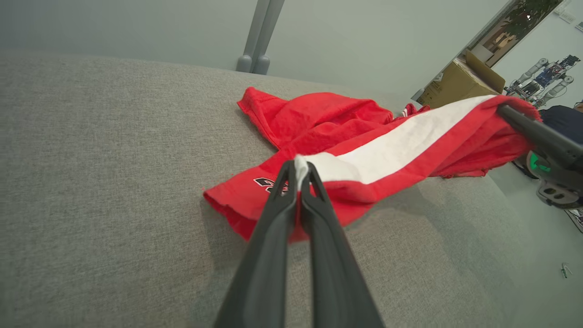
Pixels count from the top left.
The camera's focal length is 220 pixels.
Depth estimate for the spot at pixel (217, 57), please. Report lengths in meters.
Estimated at 0.541 m.

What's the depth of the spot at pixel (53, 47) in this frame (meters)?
The depth is 0.390 m.

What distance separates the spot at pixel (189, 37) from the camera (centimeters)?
Estimated at 48.5 cm.

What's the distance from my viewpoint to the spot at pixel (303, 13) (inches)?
It's 21.4 in away.

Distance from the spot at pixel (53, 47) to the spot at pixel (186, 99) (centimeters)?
I'd say 40.2 cm.

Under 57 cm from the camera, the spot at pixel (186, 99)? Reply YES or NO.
YES

